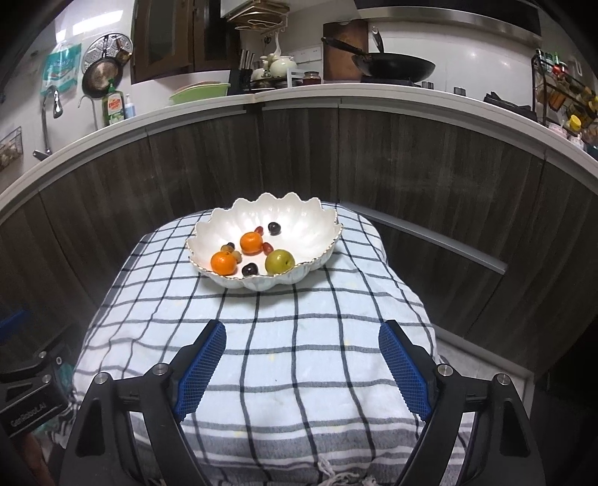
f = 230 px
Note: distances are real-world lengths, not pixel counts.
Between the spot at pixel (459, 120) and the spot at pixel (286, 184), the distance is 66.9 centimeters.
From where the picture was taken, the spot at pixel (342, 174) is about 69.8 centimeters away.
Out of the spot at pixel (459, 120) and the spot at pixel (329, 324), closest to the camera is the spot at pixel (329, 324).
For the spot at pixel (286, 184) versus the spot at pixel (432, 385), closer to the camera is the spot at pixel (432, 385).
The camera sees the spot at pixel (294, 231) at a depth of 49.8 centimeters.
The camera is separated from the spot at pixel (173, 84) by 84.2 centimeters.
